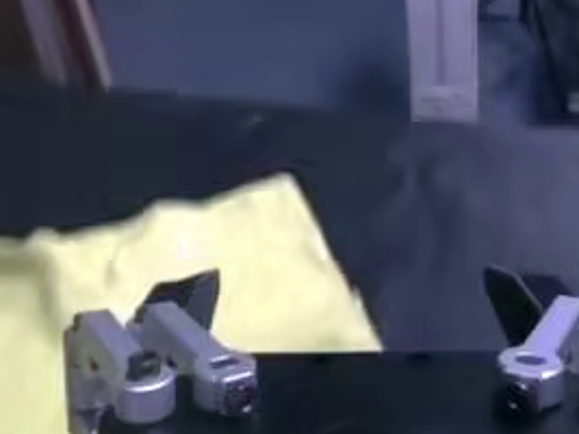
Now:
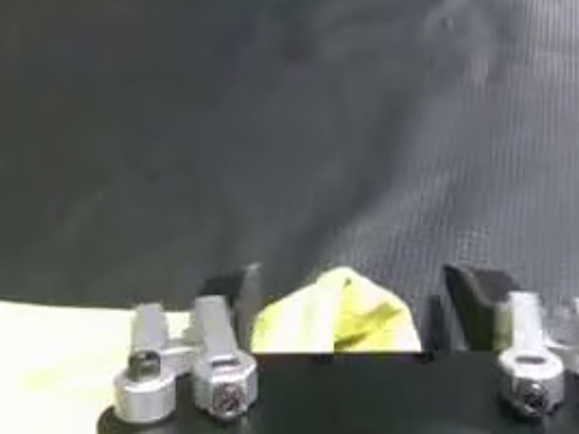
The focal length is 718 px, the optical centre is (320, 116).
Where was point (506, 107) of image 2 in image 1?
[446, 292]
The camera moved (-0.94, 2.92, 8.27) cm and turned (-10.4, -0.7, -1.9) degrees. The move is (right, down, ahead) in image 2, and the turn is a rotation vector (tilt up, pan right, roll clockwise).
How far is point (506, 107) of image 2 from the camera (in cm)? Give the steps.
Match in image 1: (446, 292)
Lens distortion: small
Corrected for the turn = (446, 292) rotated by (10.4, 0.7, 1.9) degrees = (448, 163)
Parallax in x = 448 - 506 = -58 px
Pixels from centre = 448 - 320 = 128 px
Depth = (focal length * move right - pixels from centre * move ahead) / parallax = (718 * (-0.94) - 128 * 8.27) / (-58) = (-674.92 - 1058.56) / (-58) = -1733.48 / (-58) = 29.9 cm
